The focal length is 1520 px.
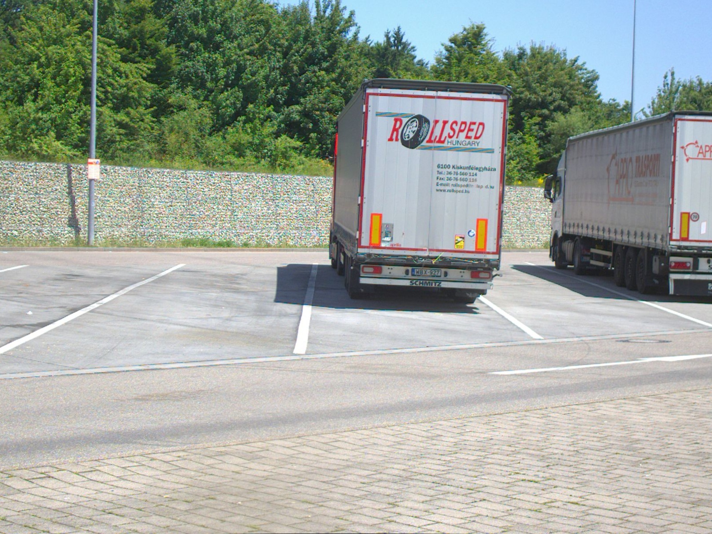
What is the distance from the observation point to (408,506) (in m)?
7.87

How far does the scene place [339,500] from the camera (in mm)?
7997

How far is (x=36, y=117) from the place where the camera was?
164 feet

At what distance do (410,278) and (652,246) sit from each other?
889cm

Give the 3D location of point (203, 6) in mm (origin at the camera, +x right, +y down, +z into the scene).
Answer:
(-5752, -9731, 57277)

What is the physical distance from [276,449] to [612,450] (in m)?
2.24

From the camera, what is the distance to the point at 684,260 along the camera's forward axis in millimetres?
32207

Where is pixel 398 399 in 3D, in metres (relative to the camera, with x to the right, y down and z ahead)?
(0.38, 1.19, 13.70)

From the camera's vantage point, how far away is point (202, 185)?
170 feet

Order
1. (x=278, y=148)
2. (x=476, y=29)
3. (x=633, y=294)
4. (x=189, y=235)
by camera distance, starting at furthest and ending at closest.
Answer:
(x=476, y=29) → (x=278, y=148) → (x=189, y=235) → (x=633, y=294)

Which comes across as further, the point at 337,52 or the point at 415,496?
the point at 337,52

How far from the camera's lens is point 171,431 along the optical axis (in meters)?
11.2

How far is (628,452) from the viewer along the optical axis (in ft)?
32.3

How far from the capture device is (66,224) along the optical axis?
47657 mm

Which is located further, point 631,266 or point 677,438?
point 631,266

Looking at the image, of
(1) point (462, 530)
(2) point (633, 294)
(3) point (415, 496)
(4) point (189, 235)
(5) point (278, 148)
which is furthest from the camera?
(5) point (278, 148)

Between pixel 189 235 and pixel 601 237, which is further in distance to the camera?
pixel 189 235

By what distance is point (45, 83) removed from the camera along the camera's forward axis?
5162cm

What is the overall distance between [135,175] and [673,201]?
21999 millimetres

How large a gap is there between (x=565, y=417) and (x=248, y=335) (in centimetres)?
1011

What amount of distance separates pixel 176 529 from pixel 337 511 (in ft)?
2.92

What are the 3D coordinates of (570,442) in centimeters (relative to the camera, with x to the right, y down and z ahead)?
(144, 117, 1024)

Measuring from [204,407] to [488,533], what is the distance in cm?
600
